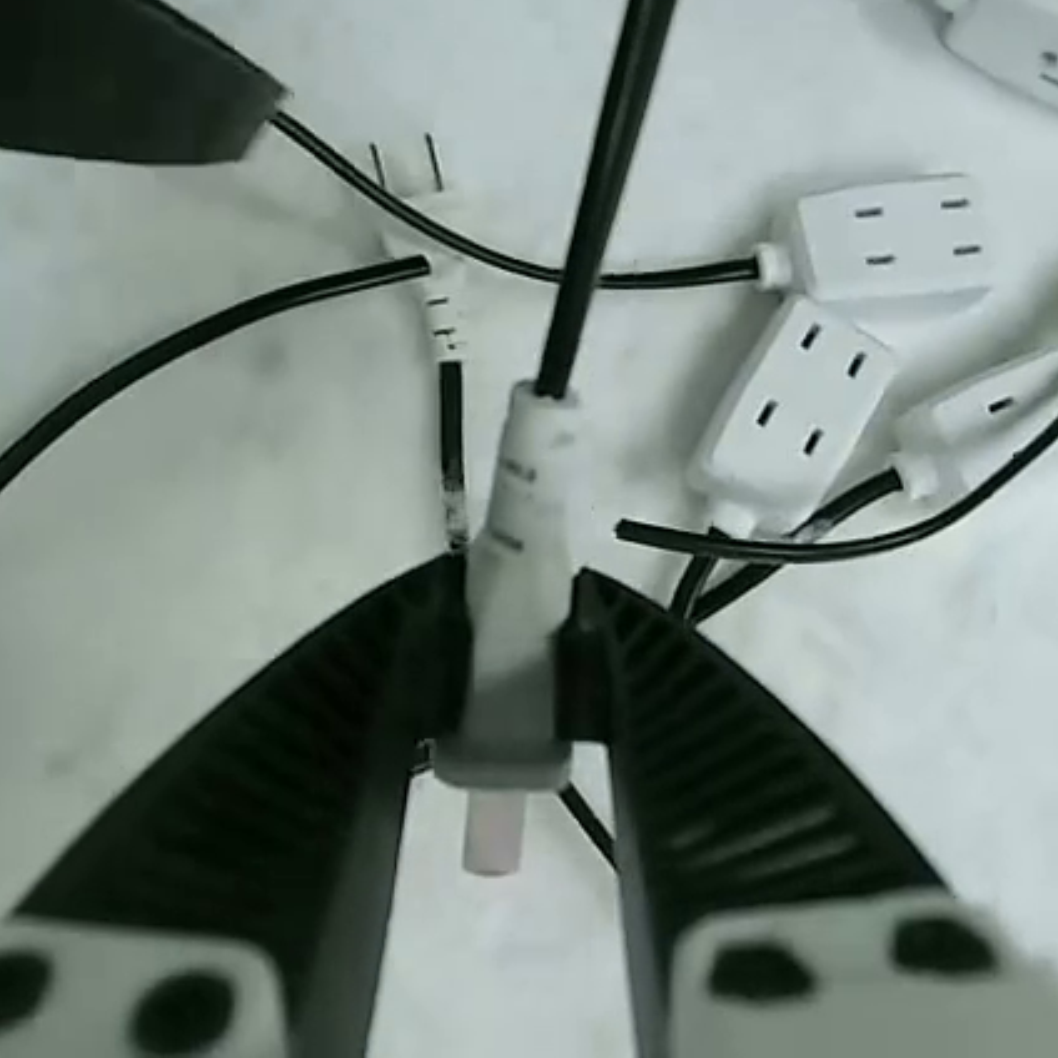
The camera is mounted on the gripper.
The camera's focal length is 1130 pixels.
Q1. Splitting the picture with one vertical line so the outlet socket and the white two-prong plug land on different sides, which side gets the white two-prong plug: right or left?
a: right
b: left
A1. b: left

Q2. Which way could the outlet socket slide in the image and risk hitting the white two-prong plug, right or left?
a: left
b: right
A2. a: left

